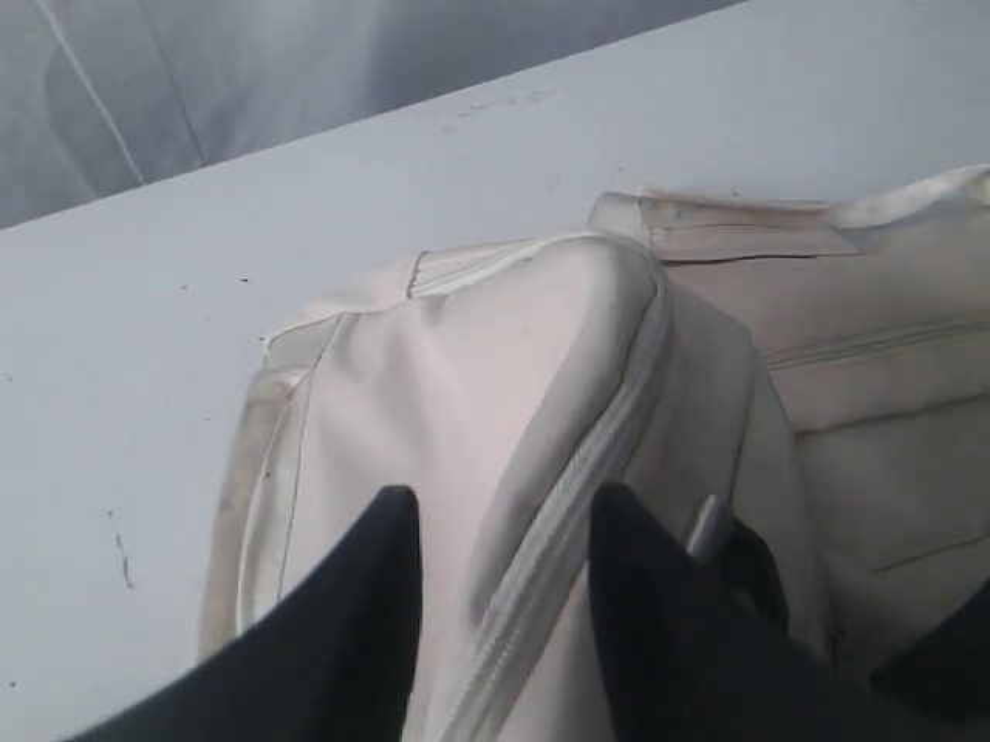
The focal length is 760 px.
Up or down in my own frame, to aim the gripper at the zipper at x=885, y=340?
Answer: down
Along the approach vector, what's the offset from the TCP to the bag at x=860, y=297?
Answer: 25.0 cm
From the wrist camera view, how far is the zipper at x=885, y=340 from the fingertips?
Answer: 30.0 cm
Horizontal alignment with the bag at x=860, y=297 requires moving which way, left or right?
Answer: right
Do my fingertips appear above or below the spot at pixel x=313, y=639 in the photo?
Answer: above
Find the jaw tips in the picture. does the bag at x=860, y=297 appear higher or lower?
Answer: higher
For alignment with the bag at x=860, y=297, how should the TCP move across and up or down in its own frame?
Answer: 17.4 cm to the right, 4.0 cm down
